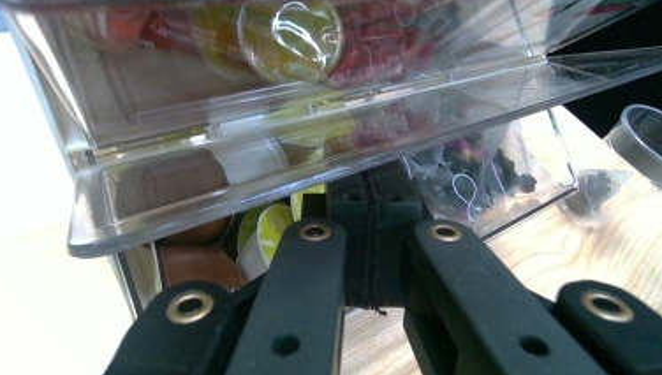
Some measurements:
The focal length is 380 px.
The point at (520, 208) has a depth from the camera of 24 cm.
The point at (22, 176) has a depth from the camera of 24 cm.
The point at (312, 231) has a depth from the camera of 8 cm.
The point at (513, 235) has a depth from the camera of 31 cm.
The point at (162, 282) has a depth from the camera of 13 cm.
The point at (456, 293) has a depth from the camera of 6 cm.
